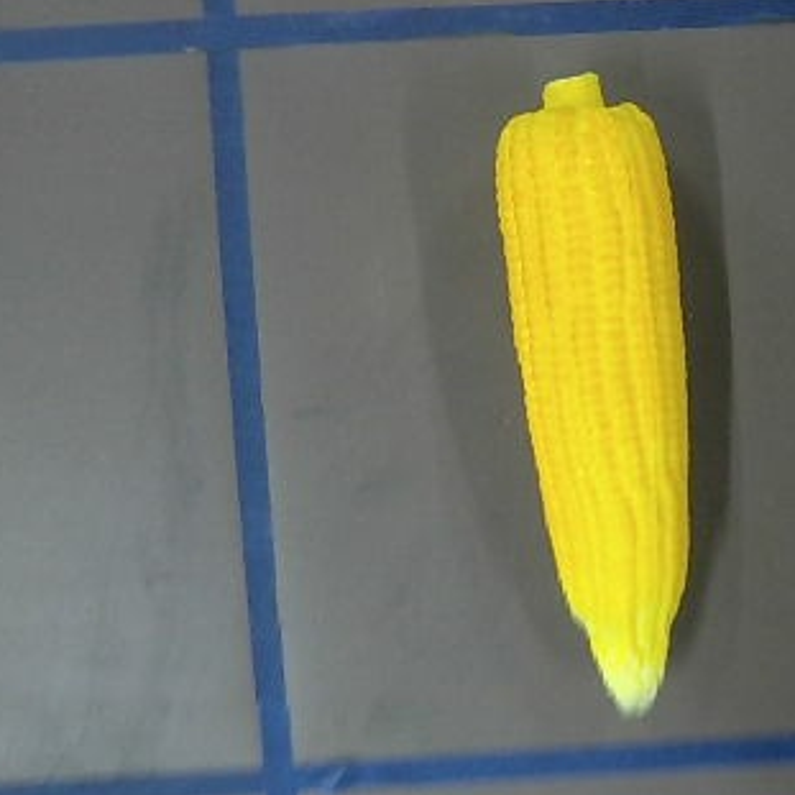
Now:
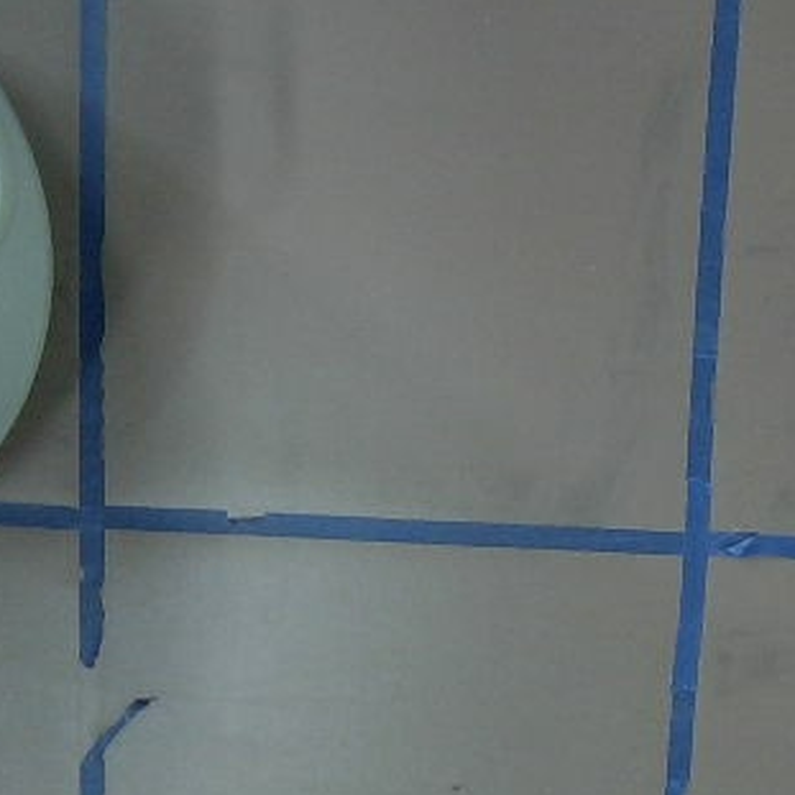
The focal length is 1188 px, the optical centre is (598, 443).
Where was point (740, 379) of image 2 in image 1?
[304, 572]
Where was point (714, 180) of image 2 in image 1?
[238, 333]
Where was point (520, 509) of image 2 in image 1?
[52, 760]
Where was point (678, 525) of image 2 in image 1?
[255, 760]
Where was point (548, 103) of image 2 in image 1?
[19, 261]
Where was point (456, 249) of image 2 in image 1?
out of view
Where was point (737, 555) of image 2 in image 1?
[332, 789]
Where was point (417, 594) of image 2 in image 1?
out of view
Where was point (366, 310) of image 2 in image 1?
out of view
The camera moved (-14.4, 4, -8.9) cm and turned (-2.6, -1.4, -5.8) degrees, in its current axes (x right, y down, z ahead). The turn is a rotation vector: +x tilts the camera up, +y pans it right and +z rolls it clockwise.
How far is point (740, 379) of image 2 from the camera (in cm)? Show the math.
Match in image 1: (304, 572)
Lens distortion: small
Without the rotation = (304, 572) rotated by (2.6, 1.4, 5.8) degrees = (327, 489)
Disparity in x = 327 - 740 = -413 px
Pixels from centre = 327 - 598 = -271 px
Depth = (focal length · move right - pixels from centre · move ahead) / disparity = (1188 · (-14.4) - (-271) · (-8.9)) / (-413) = (-17107.2 - 2411.9) / (-413) = -19519.1 / (-413) = 47.3 cm
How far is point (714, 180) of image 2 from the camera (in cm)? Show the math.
Match in image 1: (238, 333)
Lens distortion: small
Without the rotation = (238, 333) rotated by (2.6, 1.4, 5.8) degrees = (283, 245)
Disparity in x = 283 - 714 = -431 px
Pixels from centre = 283 - 598 = -315 px
Depth = (focal length · move right - pixels from centre · move ahead) / disparity = (1188 · (-14.4) - (-315) · (-8.9)) / (-431) = (-17107.2 - 2803.5) / (-431) = -19910.7 / (-431) = 46.2 cm
